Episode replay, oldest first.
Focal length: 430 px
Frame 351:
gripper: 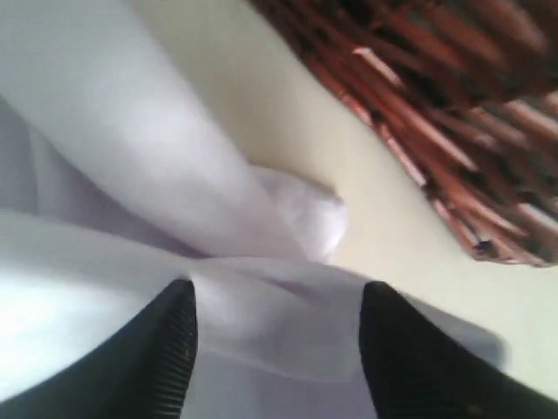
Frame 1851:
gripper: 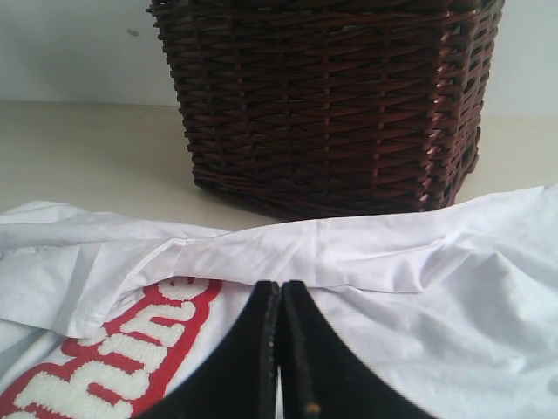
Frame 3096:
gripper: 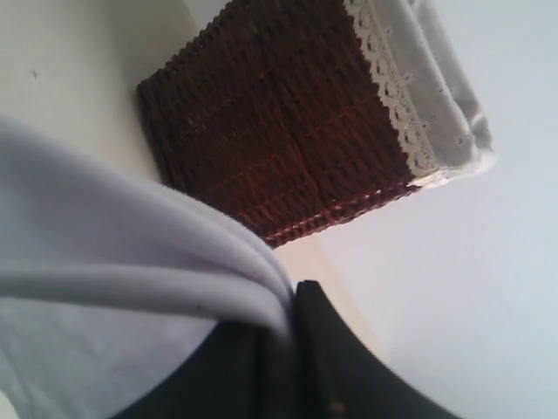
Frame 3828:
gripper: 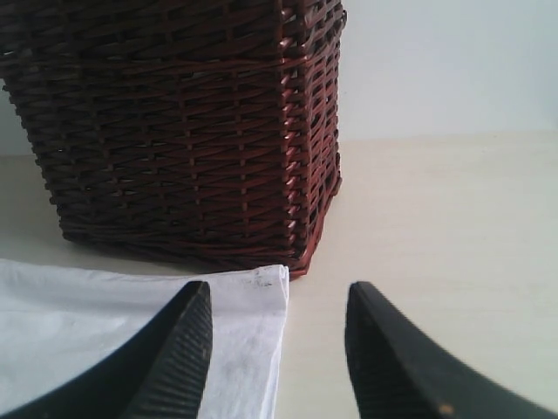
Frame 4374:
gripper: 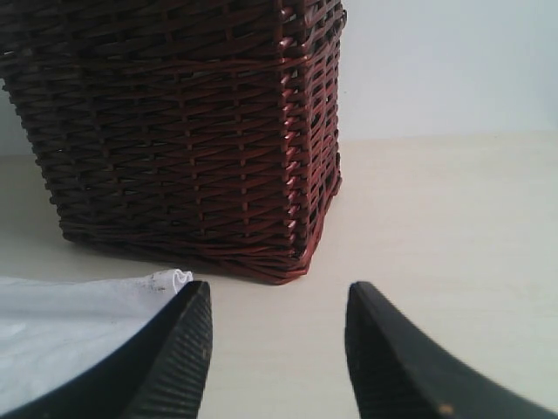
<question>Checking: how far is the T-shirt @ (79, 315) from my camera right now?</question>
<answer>about 37.5 cm</answer>
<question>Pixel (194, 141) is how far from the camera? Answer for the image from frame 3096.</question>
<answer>about 54.9 cm</answer>
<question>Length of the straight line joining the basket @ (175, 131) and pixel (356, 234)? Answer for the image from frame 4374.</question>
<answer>about 22.6 cm</answer>
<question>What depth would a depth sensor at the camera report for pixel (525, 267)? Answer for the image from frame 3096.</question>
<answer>about 72.5 cm</answer>
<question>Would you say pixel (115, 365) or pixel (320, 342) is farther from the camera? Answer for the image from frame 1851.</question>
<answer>pixel (115, 365)</answer>
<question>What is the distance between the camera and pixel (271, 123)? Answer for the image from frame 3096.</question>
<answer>about 48.3 cm</answer>
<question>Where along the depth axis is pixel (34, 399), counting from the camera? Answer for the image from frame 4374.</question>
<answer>about 30.9 cm</answer>
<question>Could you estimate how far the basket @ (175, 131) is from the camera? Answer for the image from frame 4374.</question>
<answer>about 36.0 cm</answer>
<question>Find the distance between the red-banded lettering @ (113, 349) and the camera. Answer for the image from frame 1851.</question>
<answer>about 30.4 cm</answer>
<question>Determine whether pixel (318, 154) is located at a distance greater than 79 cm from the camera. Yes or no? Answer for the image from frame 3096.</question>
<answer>no</answer>
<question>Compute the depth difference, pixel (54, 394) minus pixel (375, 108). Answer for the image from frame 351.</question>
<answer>about -15.2 cm</answer>
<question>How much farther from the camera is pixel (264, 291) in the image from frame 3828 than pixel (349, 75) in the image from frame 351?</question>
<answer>18.9 cm</answer>
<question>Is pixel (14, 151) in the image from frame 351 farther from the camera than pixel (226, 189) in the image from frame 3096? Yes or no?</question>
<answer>no</answer>
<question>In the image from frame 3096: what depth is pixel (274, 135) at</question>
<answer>about 48.3 cm</answer>
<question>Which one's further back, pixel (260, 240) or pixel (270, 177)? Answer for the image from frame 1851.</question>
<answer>pixel (270, 177)</answer>
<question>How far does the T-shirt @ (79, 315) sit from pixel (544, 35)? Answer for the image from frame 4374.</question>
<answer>about 67.0 cm</answer>
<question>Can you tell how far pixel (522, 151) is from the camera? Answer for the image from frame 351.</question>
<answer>about 17.9 cm</answer>
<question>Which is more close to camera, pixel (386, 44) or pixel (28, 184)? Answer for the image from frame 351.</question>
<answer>pixel (28, 184)</answer>
